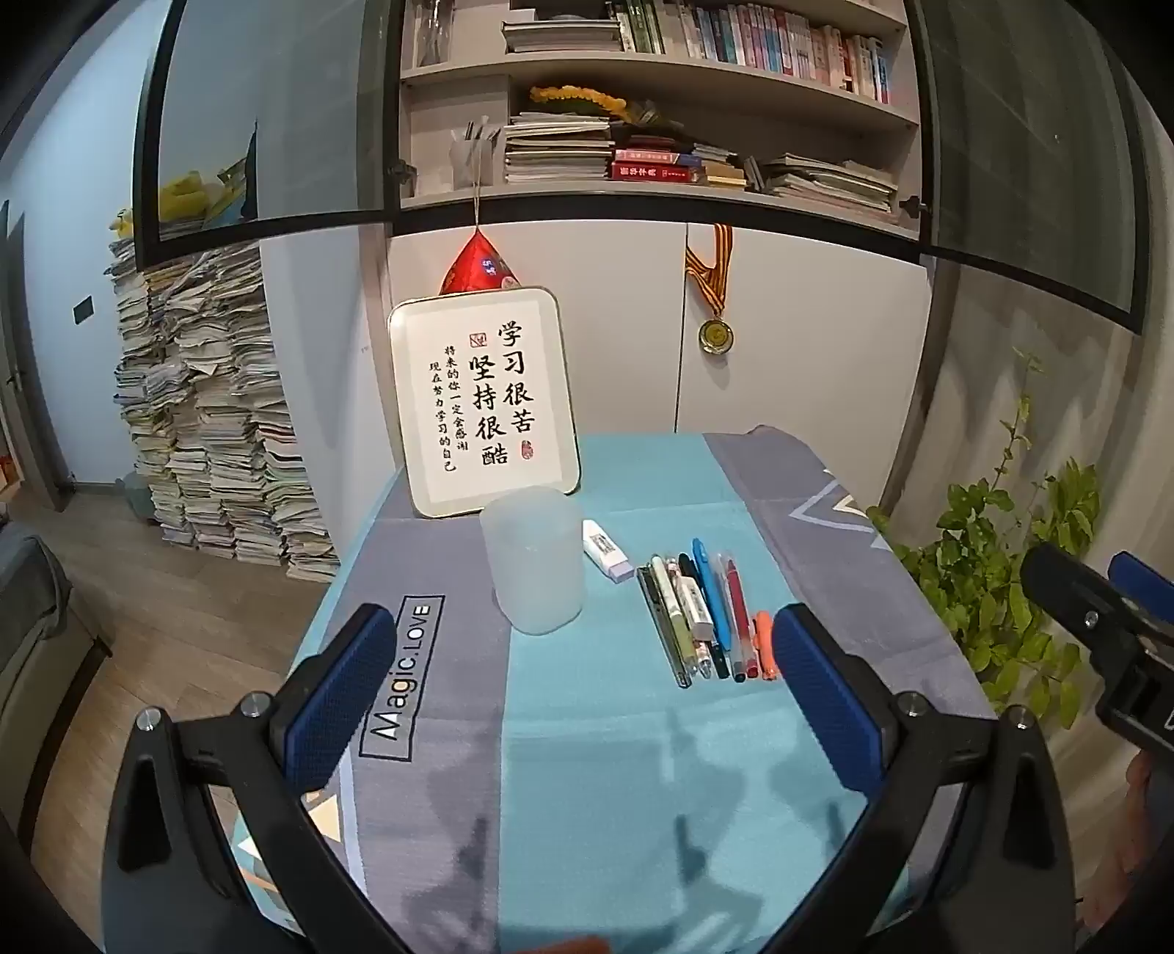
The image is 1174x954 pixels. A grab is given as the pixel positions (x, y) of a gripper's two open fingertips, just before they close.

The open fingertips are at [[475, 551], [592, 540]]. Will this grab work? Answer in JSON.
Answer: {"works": true}

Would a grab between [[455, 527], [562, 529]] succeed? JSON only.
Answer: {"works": false, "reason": "finger_hits_object"}

